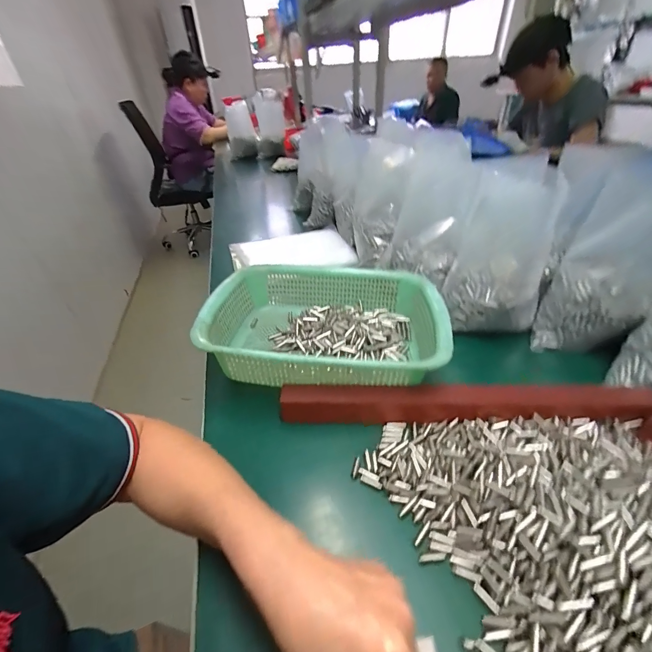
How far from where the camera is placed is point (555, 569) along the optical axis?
0.224m

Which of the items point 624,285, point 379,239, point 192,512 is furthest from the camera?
point 379,239

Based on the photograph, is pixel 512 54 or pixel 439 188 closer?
pixel 439 188

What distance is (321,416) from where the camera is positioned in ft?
1.186

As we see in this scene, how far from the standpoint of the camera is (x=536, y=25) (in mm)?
1086

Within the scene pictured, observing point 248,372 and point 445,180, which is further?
point 445,180

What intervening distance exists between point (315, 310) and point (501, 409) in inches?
11.45

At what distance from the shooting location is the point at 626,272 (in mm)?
392

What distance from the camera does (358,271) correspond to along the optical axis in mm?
511

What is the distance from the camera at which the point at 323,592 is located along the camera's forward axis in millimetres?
184

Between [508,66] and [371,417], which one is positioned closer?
[371,417]

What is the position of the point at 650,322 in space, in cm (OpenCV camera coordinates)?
(37.5, -0.4, 37.4)

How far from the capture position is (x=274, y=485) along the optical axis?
13.87 inches

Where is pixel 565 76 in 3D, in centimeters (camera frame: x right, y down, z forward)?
(84.3, -87.8, 114.3)

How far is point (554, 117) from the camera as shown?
4.002 feet

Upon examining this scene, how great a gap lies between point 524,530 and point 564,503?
37mm

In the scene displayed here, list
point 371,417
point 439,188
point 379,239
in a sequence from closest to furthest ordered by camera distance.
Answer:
point 371,417 → point 439,188 → point 379,239

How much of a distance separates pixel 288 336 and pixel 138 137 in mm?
2206

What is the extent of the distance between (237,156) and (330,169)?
0.888m

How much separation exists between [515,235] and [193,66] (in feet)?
8.357

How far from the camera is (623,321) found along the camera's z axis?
1.310ft

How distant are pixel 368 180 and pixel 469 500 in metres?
0.625

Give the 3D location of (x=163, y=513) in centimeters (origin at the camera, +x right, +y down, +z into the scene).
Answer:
(-13.1, 15.2, 26.3)
